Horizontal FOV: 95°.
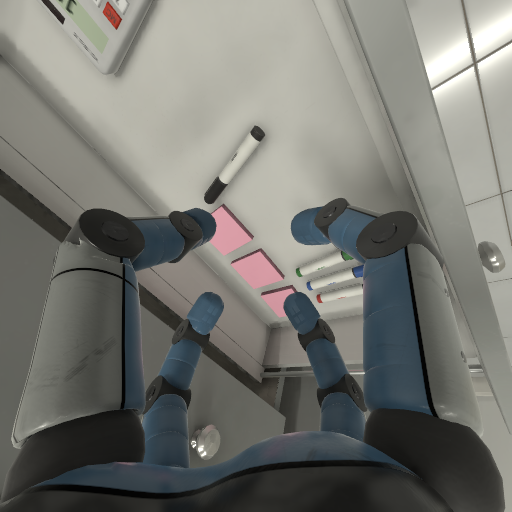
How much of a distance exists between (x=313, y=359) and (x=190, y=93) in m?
0.321

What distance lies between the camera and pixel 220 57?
0.840ft

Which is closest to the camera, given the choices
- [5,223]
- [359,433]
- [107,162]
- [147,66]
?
[359,433]

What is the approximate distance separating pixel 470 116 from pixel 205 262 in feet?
2.696

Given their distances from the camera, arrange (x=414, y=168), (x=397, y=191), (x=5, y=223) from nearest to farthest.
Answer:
(x=414, y=168) → (x=397, y=191) → (x=5, y=223)

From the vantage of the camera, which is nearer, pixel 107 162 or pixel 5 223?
pixel 5 223

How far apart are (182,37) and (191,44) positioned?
0.011 m

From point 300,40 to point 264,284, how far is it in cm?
35.8

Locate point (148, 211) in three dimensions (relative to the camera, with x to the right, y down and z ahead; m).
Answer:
(-0.192, -0.080, 0.421)

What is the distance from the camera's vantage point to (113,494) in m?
0.030

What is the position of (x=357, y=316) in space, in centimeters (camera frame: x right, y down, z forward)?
(19.9, 11.9, 46.2)

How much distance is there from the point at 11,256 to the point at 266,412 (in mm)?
419

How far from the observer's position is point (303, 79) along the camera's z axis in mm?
249

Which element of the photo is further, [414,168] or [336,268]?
[336,268]

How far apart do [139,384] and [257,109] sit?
1.007 feet

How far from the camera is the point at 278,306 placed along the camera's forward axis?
502mm

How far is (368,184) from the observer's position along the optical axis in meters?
0.300

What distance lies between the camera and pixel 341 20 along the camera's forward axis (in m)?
0.150

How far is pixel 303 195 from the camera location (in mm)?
334

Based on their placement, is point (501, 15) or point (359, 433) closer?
point (359, 433)

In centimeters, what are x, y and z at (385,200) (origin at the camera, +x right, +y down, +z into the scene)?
(16.9, -7.3, 30.7)

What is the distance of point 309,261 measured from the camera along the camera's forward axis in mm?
410

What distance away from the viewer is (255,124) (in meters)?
0.290
